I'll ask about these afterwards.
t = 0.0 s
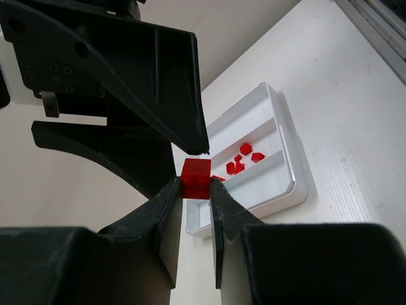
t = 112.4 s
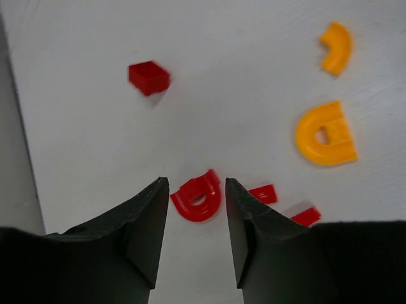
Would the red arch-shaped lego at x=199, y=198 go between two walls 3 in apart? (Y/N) Y
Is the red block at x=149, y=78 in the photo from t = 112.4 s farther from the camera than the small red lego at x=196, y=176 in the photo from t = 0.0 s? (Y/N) Y
